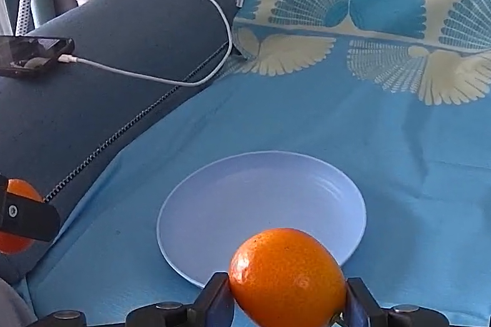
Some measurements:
Identify the one closer to the camera: the pale blue plate at (232, 199) or the orange at (288, 283). Answer: orange
I want to know how far the blue patterned sheet at (458, 148) is from the camera. (Unit: metres) Digits only. Answer: 0.535
how far away is the phone at (0, 55) from the camera in this shot
(Unit: metres) Digits only. Answer: 0.461
Estimate the orange at (288, 283)'s real width, not how big it looks in the image. (Unit: metres) Digits only. Answer: 0.034
